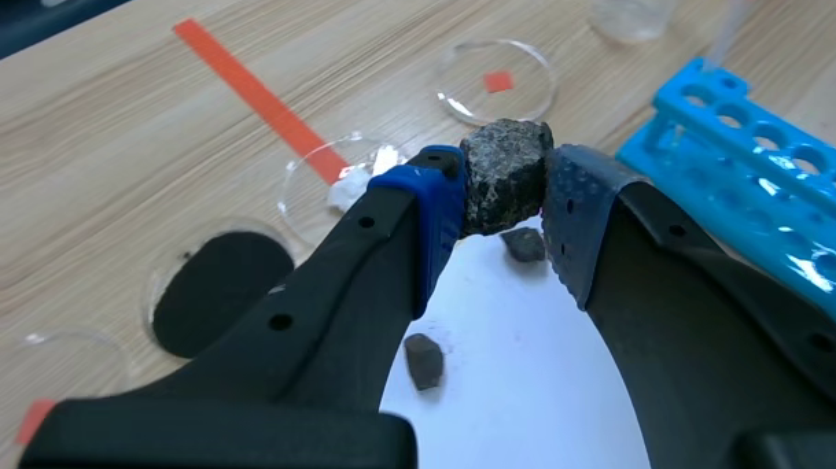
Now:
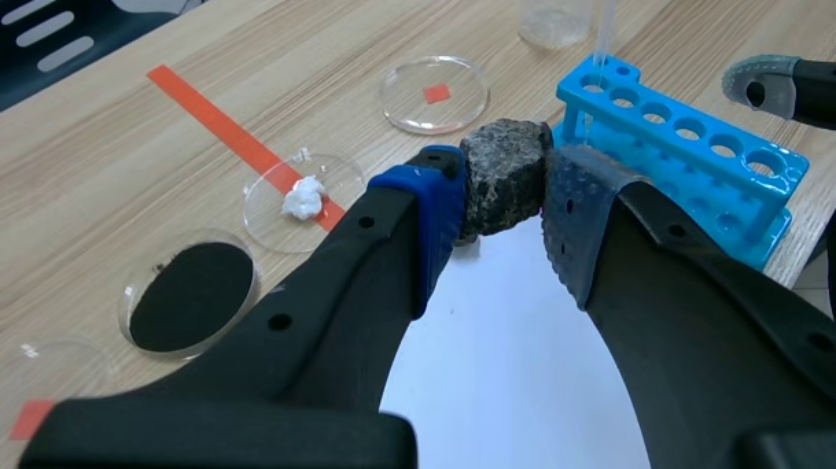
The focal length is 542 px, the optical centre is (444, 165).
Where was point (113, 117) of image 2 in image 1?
[134, 74]
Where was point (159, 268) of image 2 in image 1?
[186, 256]
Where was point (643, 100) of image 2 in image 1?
[754, 121]
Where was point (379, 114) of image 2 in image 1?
[434, 99]
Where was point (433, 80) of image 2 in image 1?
[494, 66]
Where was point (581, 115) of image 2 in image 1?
[670, 126]
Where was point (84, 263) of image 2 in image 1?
[100, 243]
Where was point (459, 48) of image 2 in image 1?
[521, 32]
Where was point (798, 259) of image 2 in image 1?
out of view
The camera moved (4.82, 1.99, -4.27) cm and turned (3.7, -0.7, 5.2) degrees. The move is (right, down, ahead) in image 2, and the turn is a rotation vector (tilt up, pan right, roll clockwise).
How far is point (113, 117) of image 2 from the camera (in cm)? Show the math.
Same point in image 1: (134, 74)
Lens distortion: small
With the camera's turn undone = (134, 74) rotated by (-3.7, 0.7, -5.2) degrees = (140, 138)
Parallax in x = 140 − 113 = 27 px
Pixels from centre = 140 − 444 = -304 px
Depth = (focal length × move right − pixels from centre × move ahead) / parallax = (542 × 4.82 − (-304) × (-4.27)) / 27 = (2612.44 − 1298.08) / 27 = 1314.36 / 27 = 48.7 cm
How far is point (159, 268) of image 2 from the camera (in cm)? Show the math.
Same point in image 1: (186, 256)
Lens distortion: small
With the camera's turn undone = (186, 256) rotated by (-3.7, 0.7, -5.2) degrees = (201, 315)
Parallax in y = 315 − 268 = 47 px
Pixels from centre = 315 − 165 = 150 px
Depth = (focal length × move down − pixels from centre × move ahead) / parallax = (542 × 1.99 − 150 × (-4.27)) / 47 = (1078.58 − (-640.5)) / 47 = 1719.08 / 47 = 36.6 cm
